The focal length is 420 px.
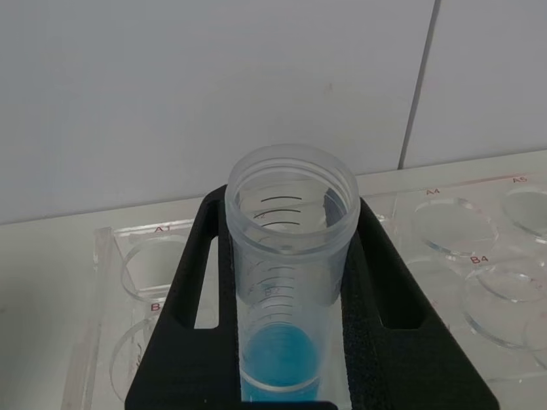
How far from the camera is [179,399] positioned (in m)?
0.064

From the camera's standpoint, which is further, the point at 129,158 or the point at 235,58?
the point at 129,158

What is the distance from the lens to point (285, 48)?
0.225 meters

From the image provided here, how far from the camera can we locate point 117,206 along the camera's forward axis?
278mm

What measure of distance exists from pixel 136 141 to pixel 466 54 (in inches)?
7.76

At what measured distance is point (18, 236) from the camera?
268mm

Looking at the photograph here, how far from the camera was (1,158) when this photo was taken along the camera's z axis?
0.781 ft

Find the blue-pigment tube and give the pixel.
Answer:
(289,266)

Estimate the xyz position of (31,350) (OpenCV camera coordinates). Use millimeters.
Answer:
(-131, 78, 217)

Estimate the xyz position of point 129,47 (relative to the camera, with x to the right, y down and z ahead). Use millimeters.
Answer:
(-73, -80, 209)

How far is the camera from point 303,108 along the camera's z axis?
25.2 cm

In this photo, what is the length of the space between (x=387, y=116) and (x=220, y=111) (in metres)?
0.104

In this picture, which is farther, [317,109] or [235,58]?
[317,109]

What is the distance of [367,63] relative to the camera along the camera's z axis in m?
0.240

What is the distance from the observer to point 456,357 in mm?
71

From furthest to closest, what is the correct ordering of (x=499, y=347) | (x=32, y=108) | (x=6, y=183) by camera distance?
(x=6, y=183) > (x=32, y=108) > (x=499, y=347)

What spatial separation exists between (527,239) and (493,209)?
2.4 centimetres

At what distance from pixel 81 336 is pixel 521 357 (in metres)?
0.218
